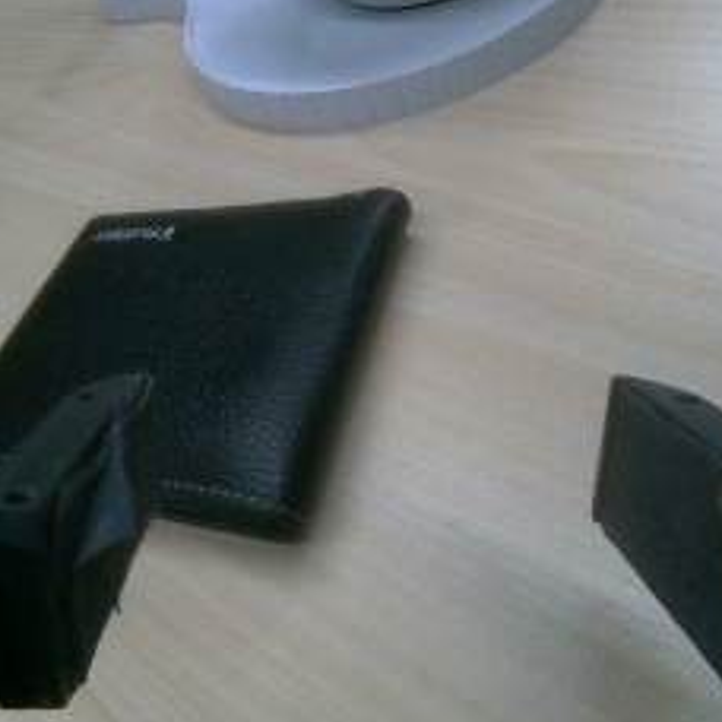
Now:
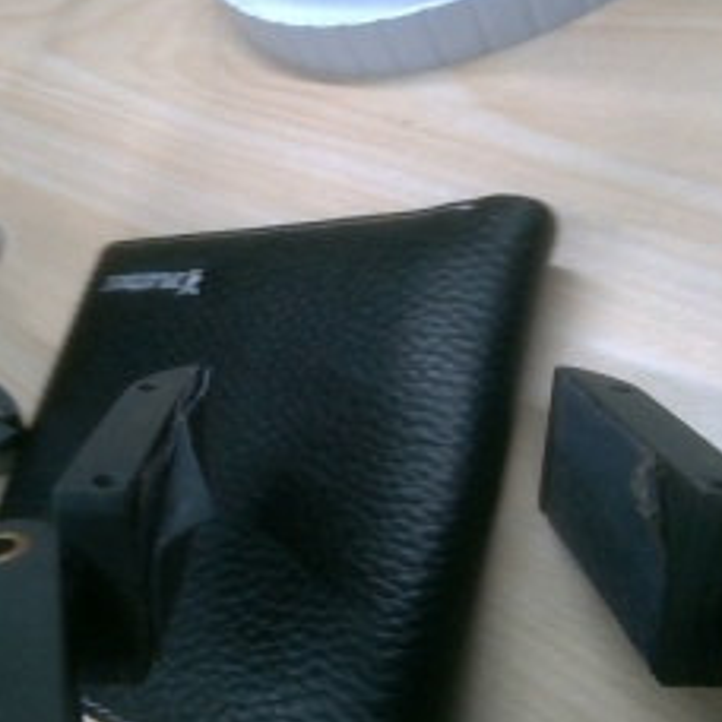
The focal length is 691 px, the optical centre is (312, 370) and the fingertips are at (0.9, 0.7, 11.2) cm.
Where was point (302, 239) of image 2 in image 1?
[242, 213]
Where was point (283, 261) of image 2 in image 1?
[230, 225]
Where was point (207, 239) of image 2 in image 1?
[174, 213]
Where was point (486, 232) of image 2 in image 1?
[365, 211]
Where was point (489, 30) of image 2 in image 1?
[378, 109]
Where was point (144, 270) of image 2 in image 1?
[129, 227]
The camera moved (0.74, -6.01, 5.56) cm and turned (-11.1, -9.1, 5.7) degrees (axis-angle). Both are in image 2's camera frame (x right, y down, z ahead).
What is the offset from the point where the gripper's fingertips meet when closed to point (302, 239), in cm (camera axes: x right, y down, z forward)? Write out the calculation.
Same point in image 1: (242, 213)
Lens distortion: small
Without the rotation = (242, 213) rotated by (11.1, 9.1, -5.7) degrees = (328, 68)
Shift in y = 68 - 239 = -171 px
Pixels from centre = 68 - 370 = -302 px
Depth = (focal length · move down - pixels from centre · move ahead) / shift = (691 · (-6.01) - (-302) · 5.56) / (-171) = (-4152.91 - (-1679.12)) / (-171) = -2473.79 / (-171) = 14.5 cm
Right of the camera = (x - centre x) · depth / focal length = (302 - 312) · 14.5 / 691 = -0.2 cm
Down from the camera = (y - centre y) · depth / focal length = (239 - 370) · 14.5 / 691 = -2.7 cm
Offset = (right, down, depth) - fingertips = (-0.2, -2.7, 14.5) - (0.9, 0.7, 11.2) = (-1.1, -3.4, 3.3) cm
Between the fingers? no
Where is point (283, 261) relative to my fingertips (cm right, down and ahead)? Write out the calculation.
Same point in image 1: (230, 225)
Lens distortion: small
Without the rotation = (230, 225) rotated by (11.1, 9.1, -5.7) degrees = (317, 83)
Shift in y = 83 - 261 = -178 px
Pixels from centre = 83 - 370 = -287 px
Depth = (focal length · move down - pixels from centre · move ahead) / shift = (691 · (-6.01) - (-287) · 5.56) / (-178) = (-4152.91 - (-1595.72)) / (-178) = -2557.19 / (-178) = 14.4 cm
Right of the camera = (x - centre x) · depth / focal length = (283 - 312) · 14.4 / 691 = -0.6 cm
Down from the camera = (y - centre y) · depth / focal length = (261 - 370) · 14.4 / 691 = -2.3 cm
Offset = (right, down, depth) - fingertips = (-0.6, -2.3, 14.4) - (0.9, 0.7, 11.2) = (-1.5, -3.0, 3.2) cm
Between the fingers? no
